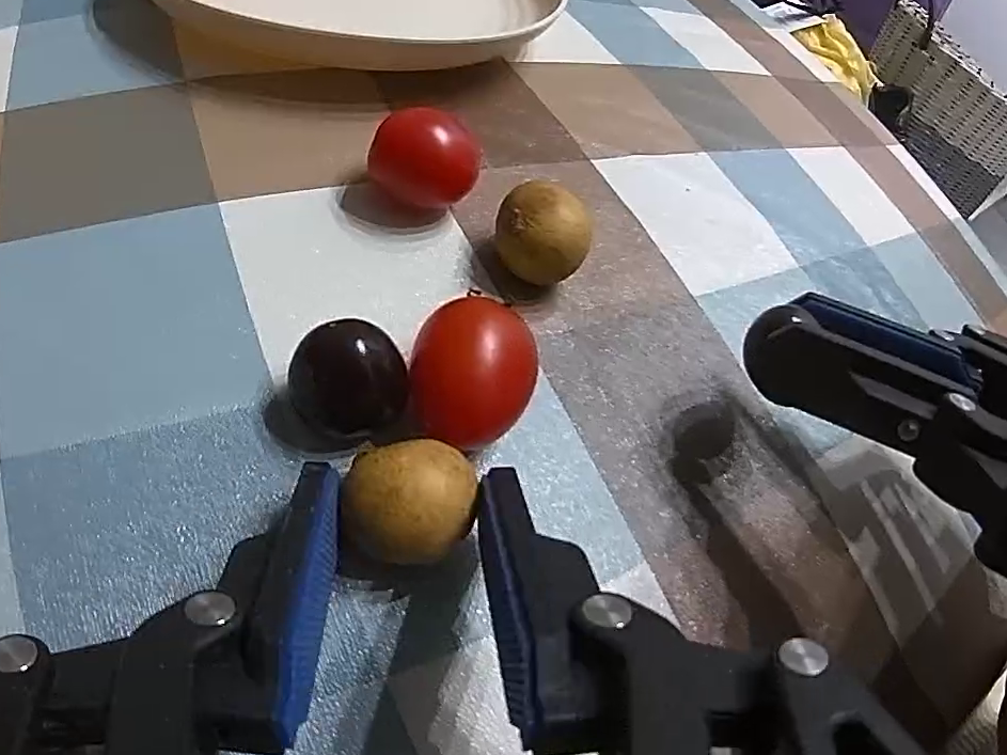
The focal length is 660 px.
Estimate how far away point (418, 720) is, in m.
0.111
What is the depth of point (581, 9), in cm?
32.3
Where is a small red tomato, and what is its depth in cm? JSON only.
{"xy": [476, 355], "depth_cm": 13.5}
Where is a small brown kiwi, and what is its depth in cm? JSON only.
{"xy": [405, 494], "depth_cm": 11.7}
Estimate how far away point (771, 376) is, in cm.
14.2
